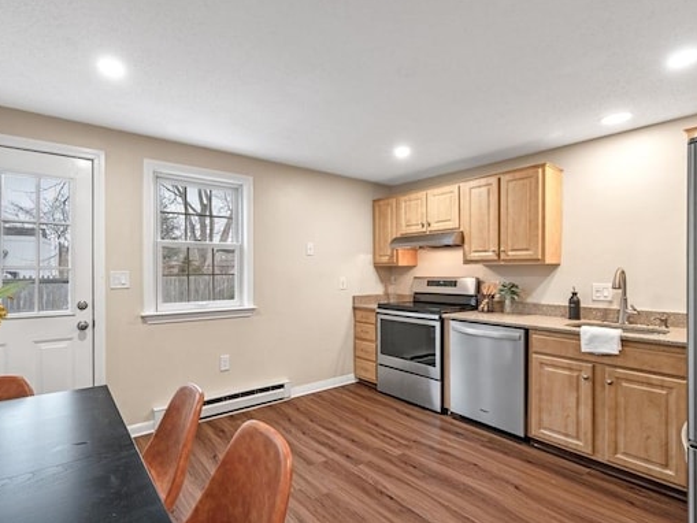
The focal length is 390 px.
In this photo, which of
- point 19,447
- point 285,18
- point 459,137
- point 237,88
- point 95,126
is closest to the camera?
point 19,447

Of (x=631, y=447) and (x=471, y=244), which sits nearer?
(x=631, y=447)

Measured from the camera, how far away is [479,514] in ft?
6.74

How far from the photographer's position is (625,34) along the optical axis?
1871 mm

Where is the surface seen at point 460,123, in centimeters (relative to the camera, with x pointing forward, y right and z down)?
(292, 79, -98)

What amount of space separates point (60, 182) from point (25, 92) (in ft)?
1.97

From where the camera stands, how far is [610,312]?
3138mm

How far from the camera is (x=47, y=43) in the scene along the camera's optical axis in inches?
68.0

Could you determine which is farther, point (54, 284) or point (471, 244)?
point (471, 244)

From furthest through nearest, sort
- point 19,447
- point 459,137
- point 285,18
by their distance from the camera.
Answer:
point 459,137 > point 285,18 > point 19,447

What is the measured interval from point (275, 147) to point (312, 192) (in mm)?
820

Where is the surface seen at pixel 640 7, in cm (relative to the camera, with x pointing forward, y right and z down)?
(169, 114, -100)

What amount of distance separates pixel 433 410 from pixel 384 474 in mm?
1187

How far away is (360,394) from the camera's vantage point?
3925 mm

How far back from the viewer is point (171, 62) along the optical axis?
1946mm

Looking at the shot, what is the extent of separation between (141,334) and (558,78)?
10.5 ft

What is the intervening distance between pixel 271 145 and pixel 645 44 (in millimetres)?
2398

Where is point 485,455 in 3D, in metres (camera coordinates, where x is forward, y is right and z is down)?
(2.72, 0.92, 1.32)

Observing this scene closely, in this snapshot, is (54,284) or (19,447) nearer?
(19,447)

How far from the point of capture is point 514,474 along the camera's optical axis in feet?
8.10

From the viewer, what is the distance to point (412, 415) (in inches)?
134

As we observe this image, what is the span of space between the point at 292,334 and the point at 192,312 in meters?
1.04

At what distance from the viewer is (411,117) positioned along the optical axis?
277cm
